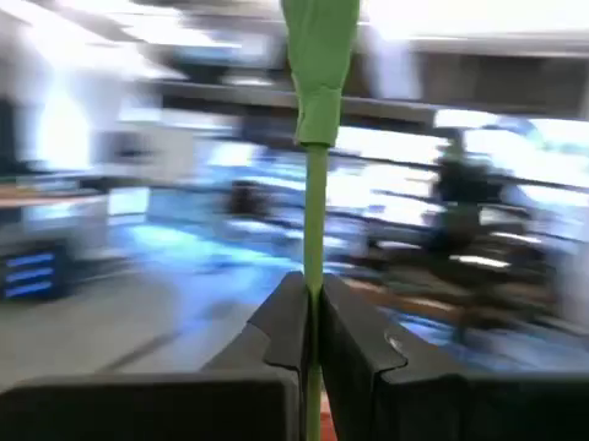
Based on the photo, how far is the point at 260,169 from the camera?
4445 mm

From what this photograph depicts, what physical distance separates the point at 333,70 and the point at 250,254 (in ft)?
14.61

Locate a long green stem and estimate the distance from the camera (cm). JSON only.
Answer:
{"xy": [315, 184], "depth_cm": 9.4}

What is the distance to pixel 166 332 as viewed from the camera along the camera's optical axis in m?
2.89

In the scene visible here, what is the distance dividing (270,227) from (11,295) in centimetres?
250.6

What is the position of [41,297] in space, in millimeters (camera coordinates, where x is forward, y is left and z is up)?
(2919, 1940, -587)

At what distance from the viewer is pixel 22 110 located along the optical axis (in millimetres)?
3163

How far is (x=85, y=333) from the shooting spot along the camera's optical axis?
2582 millimetres

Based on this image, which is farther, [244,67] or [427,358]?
[244,67]

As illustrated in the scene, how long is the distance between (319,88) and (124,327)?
3.09m

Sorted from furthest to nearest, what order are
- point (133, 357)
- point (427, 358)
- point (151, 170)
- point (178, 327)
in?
point (151, 170), point (178, 327), point (133, 357), point (427, 358)

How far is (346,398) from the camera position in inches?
2.92

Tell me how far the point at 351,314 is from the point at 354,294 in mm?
11

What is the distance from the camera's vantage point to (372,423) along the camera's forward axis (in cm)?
6.1

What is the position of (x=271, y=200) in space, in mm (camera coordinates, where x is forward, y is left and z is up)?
(4454, 260, 226)

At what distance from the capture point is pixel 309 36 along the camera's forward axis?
8.9cm

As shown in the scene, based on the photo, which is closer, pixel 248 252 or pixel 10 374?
pixel 10 374

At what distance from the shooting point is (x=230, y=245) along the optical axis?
4.49m
